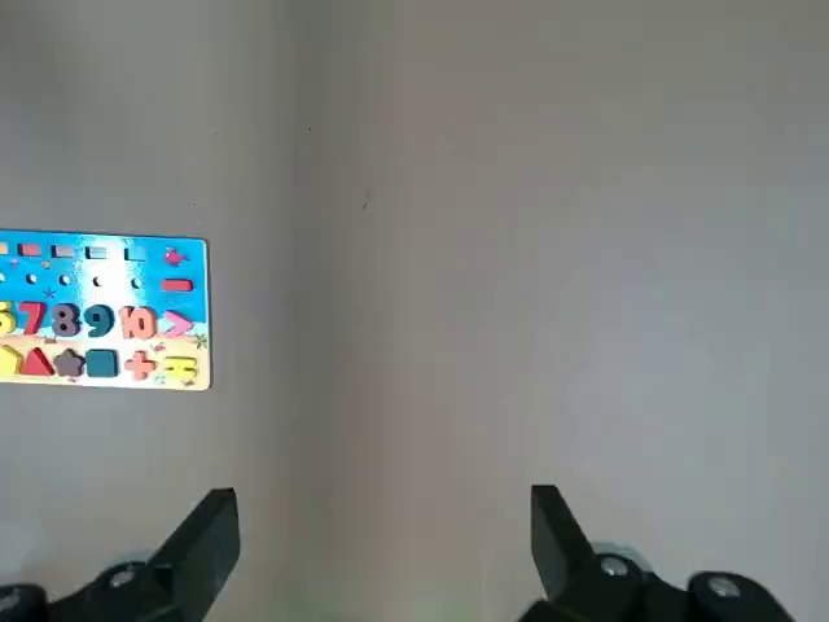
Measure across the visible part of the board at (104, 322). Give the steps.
Actual size ≈ 17.8 cm
Edges: (102, 385), (108, 235)
Apparent size = √((108 − 102)² + (385 − 235)²) = 150 px
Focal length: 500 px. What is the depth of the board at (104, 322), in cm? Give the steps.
Distance = focal length × actual size ÷ apparent size = 500 × 17.8 ÷ 150 = 59.3 cm
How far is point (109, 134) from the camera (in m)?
0.549
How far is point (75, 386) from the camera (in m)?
0.595
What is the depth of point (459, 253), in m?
0.567
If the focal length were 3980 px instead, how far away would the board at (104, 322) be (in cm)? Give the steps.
Distance = focal length × actual size ÷ apparent size = 3980 × 17.8 ÷ 150 = 472.3 cm
